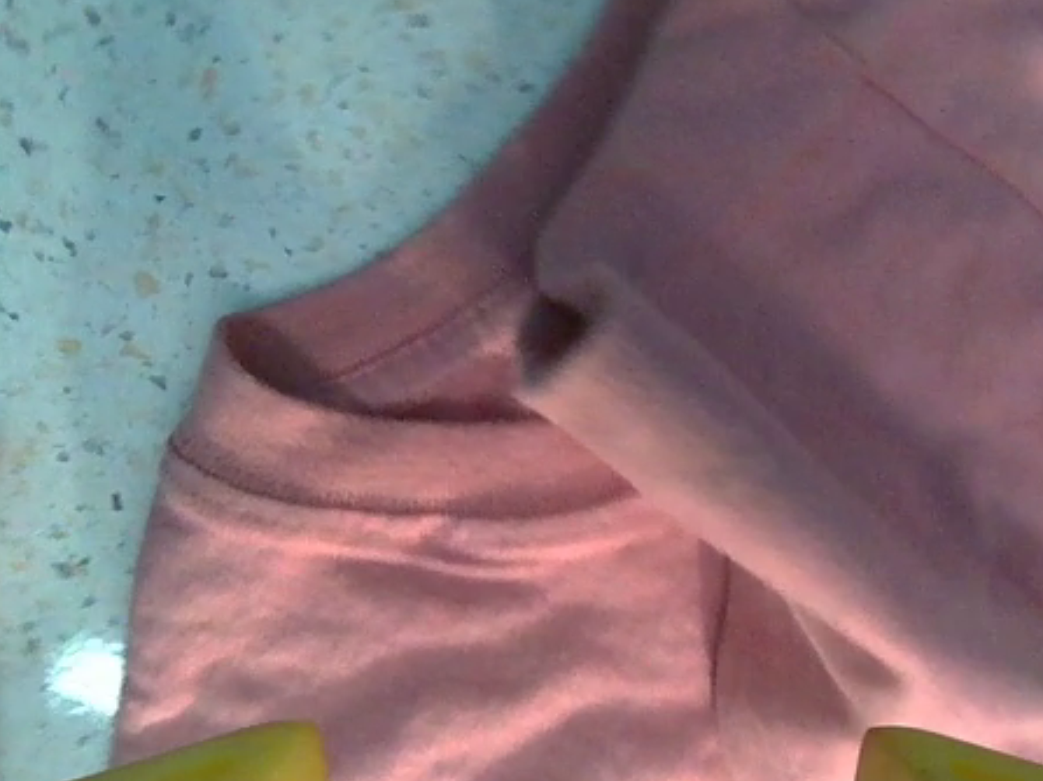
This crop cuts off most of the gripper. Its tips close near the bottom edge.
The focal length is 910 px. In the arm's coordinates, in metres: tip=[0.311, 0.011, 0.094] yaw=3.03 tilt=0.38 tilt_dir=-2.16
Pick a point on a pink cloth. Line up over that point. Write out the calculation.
Pink cloth: at (890, 273)
Spot straight below the gripper: (512, 566)
Error right in the picture ≈ 0.073 m
Error up in the picture ≈ 0.056 m
Picture right, in the arm's axes = (cos(yaw), sin(yaw)) = (cos(3.03), sin(3.03)) = (-0.994, 0.111)
Picture up, in the arm's axes = (-sin(yaw), cos(yaw)) = (-0.111, -0.994)
Move = error right · picture right + error up · picture up = 0.073 · (-0.994, 0.111) + 0.056 · (-0.111, -0.994) = (-0.079, -0.048) m
New position = tip + move = (0.311, 0.011) + (-0.079, -0.048) = (0.232, -0.037) m
Distance to move = √((-0.079)² + (-0.048)²) = 0.092 m
Lined up to begin with (within 0.02 m)? 0.092 ≥ 0.02, so no
